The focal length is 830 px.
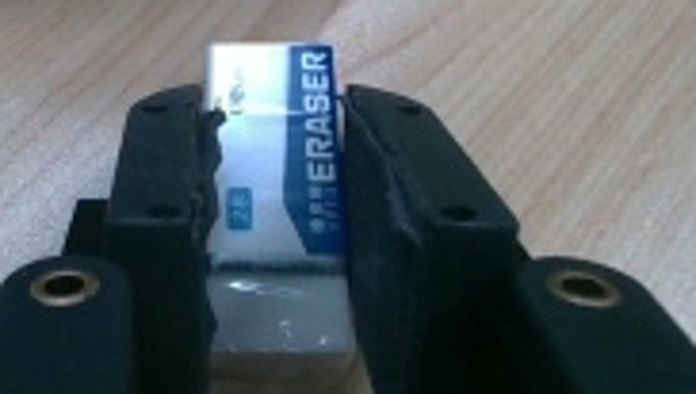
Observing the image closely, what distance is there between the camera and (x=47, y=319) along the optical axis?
0.064m

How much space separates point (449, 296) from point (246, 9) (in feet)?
0.229

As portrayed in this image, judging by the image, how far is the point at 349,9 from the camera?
0.133 m

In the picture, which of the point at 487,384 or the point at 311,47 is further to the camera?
the point at 311,47

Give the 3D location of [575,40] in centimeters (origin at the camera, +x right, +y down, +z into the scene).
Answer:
(3.5, -2.5, 13.7)

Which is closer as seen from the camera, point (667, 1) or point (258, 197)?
point (258, 197)

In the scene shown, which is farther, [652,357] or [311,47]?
[311,47]

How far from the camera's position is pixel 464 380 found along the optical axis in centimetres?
8.1

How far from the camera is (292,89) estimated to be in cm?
10.0

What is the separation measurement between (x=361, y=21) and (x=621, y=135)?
0.042 m

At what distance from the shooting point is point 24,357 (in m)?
0.060

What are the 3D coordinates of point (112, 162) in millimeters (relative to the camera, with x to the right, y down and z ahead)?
(-33, -5, 114)

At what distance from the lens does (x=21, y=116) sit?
11.5 cm

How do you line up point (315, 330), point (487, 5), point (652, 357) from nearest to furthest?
point (652, 357)
point (315, 330)
point (487, 5)

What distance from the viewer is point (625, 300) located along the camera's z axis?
0.241 ft

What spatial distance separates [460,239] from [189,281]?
0.024 m

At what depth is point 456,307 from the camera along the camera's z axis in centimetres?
7.8

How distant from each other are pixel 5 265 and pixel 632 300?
7.5cm

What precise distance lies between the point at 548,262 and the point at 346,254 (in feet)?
0.079

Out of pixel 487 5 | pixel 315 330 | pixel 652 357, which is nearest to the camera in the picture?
pixel 652 357

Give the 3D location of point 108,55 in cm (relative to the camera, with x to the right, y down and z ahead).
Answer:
(-3.6, -2.2, 12.2)

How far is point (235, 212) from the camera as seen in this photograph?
0.094 meters

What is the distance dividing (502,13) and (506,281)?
7.2 cm
